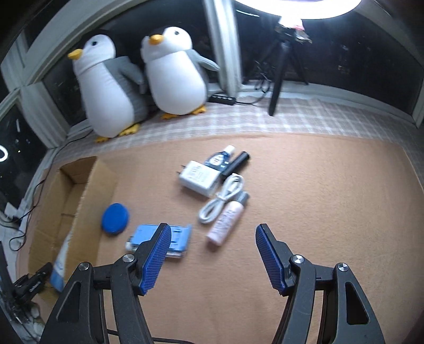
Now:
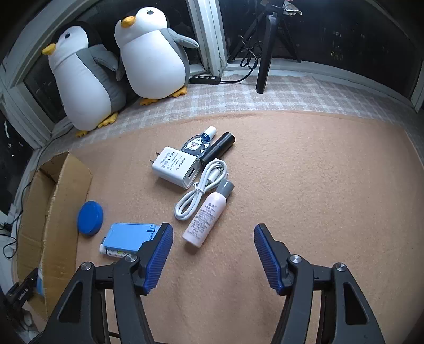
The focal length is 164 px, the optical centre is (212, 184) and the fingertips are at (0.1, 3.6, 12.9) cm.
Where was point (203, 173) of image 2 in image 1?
[224, 185]
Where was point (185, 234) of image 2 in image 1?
[210, 233]
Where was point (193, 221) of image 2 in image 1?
[216, 223]
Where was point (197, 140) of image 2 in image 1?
[218, 157]
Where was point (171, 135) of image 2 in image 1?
[194, 149]
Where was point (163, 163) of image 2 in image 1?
[189, 175]
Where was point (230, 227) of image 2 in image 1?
[245, 230]
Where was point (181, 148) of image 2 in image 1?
[204, 163]
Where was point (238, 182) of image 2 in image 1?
[252, 193]
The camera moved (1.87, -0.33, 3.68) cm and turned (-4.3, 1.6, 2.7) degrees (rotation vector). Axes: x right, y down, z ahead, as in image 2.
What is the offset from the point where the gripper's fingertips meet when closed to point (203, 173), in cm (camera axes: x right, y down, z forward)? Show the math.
In image 1: (224, 185)
Lens distortion: small
Without the rotation = (224, 185) rotated by (4.3, -1.6, -2.7) degrees = (219, 172)
Parallax in x = 219 - 203 = 16 px
Pixels from centre = 219 - 212 = 7 px
Depth = (focal length × move right - pixels from centre × move ahead) / parallax = (164 × 1.87 - 7 × 3.68) / 16 = (306.68 - 25.76) / 16 = 280.92 / 16 = 17.6 cm
Right of the camera = (x - centre x) × depth / focal length = (203 - 212) × 17.6 / 164 = -1.0 cm
Down from the camera = (y - centre y) × depth / focal length = (173 - 184) × 17.6 / 164 = -1.2 cm
Offset = (right, down, depth) - fingertips = (-1.0, -1.2, 17.6) - (0.1, 3.6, 12.9) = (-1.1, -4.8, 4.7) cm
If I closed now, would that point be between the fingertips? no
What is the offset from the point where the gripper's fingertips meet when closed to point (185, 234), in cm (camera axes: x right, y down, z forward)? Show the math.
In image 1: (210, 233)
Lens distortion: too large to triangulate
Depth ≈ 14.2 cm
Right of the camera ≈ -2.4 cm
Down from the camera ≈ 4.5 cm
Offset = (right, down, depth) - fingertips = (-2.4, 4.5, 14.2) - (0.1, 3.6, 12.9) = (-2.5, 0.9, 1.3) cm
If I closed now, would that point be between the fingertips? maybe
